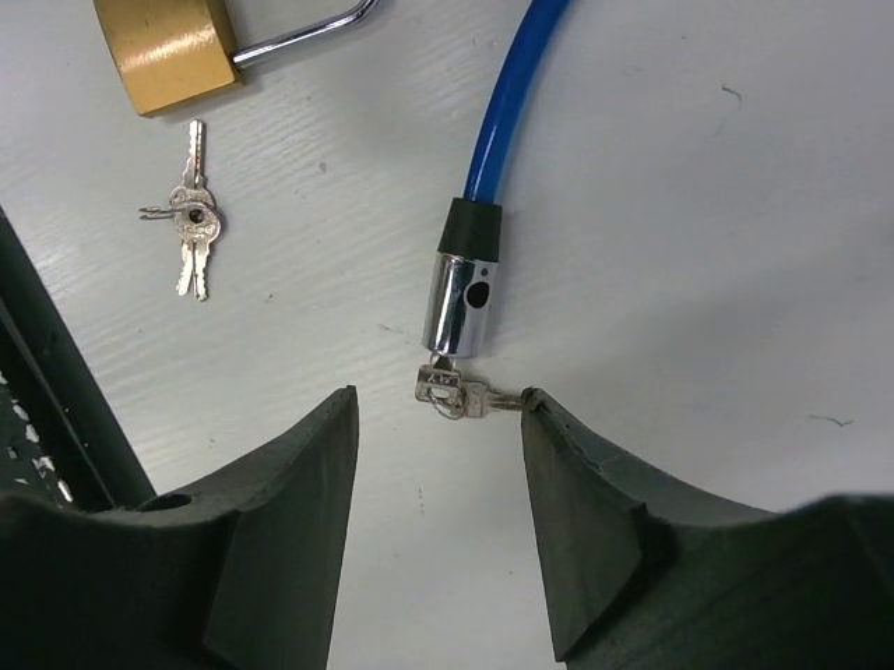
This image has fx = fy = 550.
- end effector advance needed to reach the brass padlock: 14 cm.
